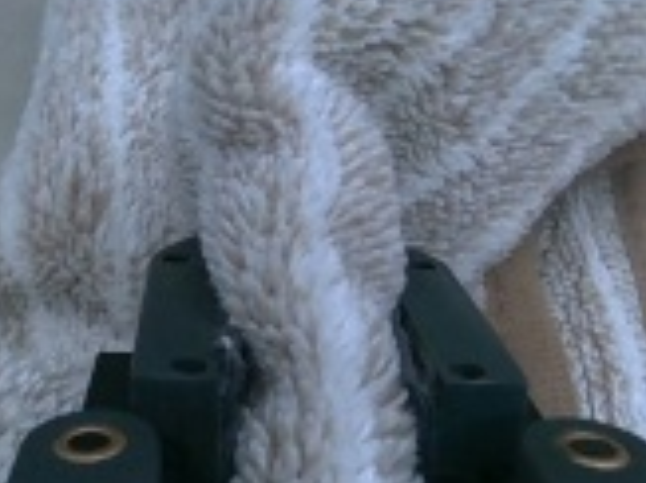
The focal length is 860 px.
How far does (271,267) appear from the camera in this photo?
3.01 inches

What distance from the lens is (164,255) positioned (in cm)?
9.2

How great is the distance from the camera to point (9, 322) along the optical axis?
9.4 centimetres

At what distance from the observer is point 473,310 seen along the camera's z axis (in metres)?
0.086

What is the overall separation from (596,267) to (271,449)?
0.051 meters

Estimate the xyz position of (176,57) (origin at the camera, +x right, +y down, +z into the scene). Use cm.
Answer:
(-1.7, -2.1, 9.6)

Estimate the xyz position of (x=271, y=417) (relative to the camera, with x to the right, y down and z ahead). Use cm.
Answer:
(-0.5, 1.6, 7.6)

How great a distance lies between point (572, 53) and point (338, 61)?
0.023m

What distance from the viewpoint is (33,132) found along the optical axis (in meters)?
0.098

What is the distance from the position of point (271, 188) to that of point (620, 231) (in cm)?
5.2

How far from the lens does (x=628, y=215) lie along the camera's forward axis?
113 millimetres

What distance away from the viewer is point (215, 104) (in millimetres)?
82

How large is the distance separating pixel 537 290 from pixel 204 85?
48 mm

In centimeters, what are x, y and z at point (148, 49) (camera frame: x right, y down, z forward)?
(-2.0, -2.2, 9.7)

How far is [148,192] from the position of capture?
94 mm

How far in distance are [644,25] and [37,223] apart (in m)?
0.066

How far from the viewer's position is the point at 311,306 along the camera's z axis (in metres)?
0.075

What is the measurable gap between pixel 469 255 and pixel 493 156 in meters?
0.013

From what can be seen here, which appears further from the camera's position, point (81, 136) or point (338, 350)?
point (81, 136)
